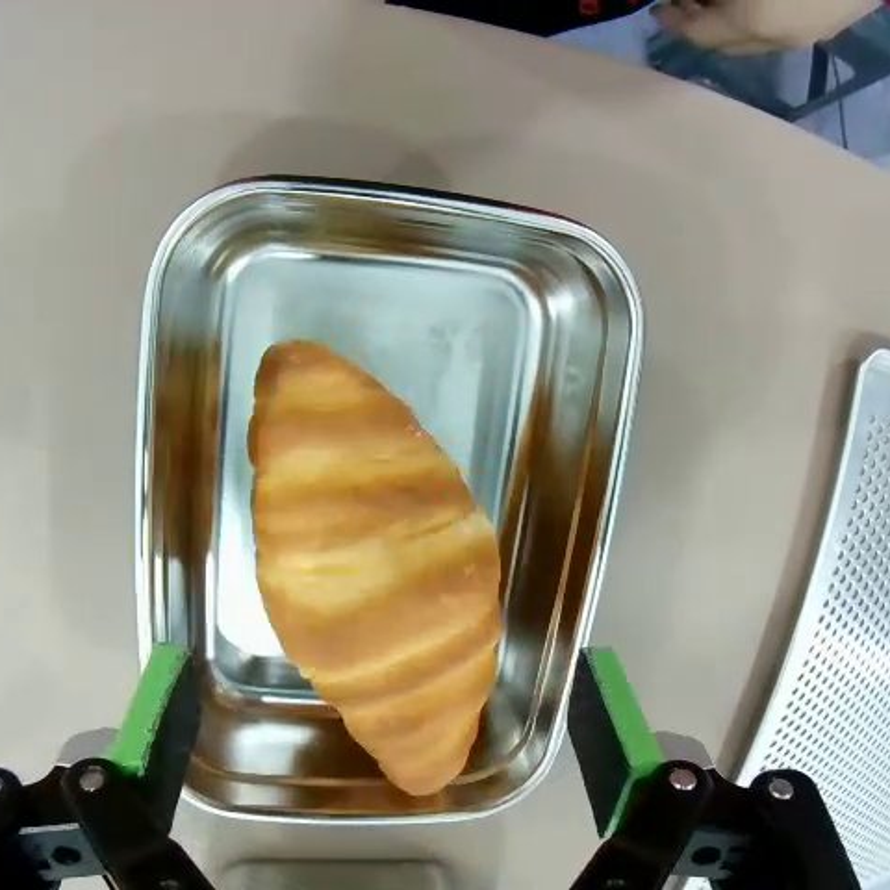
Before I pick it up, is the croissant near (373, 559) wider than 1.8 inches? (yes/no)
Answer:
Yes.
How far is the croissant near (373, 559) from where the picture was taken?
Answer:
Roughly 175 millimetres.
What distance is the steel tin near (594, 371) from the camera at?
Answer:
Roughly 182 millimetres.
